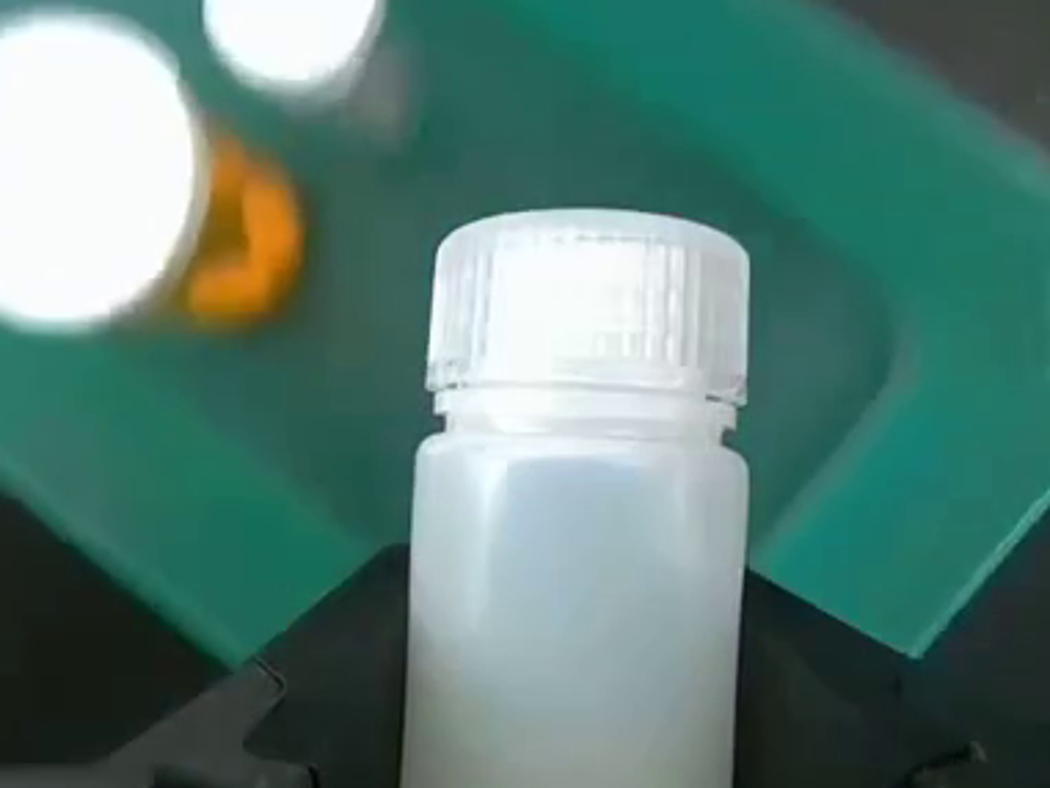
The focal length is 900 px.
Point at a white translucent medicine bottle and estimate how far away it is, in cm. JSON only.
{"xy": [580, 560], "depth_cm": 7.6}
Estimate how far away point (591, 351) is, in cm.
7.8
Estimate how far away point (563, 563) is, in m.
0.076
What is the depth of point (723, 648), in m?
0.081
